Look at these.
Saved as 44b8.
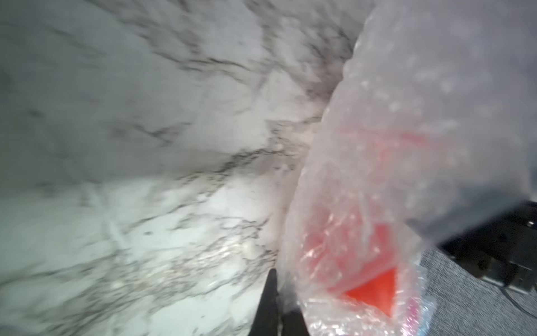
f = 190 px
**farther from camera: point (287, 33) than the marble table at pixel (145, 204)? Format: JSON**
{"estimate": true}

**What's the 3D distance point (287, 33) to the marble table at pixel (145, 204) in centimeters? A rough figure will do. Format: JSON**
{"estimate_cm": 13}

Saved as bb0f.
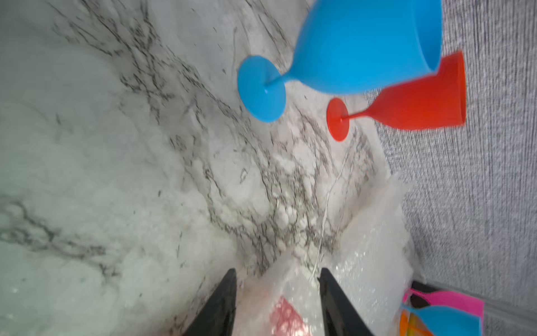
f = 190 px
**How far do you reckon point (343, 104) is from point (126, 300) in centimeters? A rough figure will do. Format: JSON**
{"estimate_cm": 39}

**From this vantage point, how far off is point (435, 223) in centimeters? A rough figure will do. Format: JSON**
{"estimate_cm": 58}

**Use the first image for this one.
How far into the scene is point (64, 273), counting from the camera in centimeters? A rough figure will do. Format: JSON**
{"estimate_cm": 9}

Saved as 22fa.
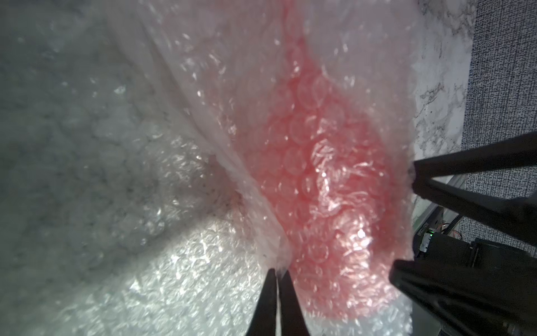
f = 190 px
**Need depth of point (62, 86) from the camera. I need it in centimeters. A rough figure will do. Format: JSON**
{"estimate_cm": 7}

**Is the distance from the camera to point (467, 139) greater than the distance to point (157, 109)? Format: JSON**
{"estimate": true}

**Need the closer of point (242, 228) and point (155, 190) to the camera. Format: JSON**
{"estimate": "point (155, 190)"}

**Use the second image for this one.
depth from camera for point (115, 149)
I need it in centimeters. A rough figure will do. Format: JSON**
{"estimate_cm": 14}

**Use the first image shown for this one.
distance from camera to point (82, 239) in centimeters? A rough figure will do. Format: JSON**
{"estimate_cm": 9}

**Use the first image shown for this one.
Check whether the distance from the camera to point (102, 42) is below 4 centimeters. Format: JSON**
{"estimate": false}

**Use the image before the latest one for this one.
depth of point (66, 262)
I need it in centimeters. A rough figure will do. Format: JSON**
{"estimate_cm": 13}

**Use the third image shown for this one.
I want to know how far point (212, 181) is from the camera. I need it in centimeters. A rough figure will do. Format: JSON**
{"estimate_cm": 12}

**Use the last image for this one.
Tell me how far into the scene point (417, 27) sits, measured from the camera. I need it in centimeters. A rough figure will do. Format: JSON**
{"estimate_cm": 23}

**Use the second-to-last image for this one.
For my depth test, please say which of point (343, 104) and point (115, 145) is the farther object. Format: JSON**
{"estimate": "point (343, 104)"}

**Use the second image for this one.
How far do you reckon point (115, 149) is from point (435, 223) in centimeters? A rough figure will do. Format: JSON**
{"estimate_cm": 77}

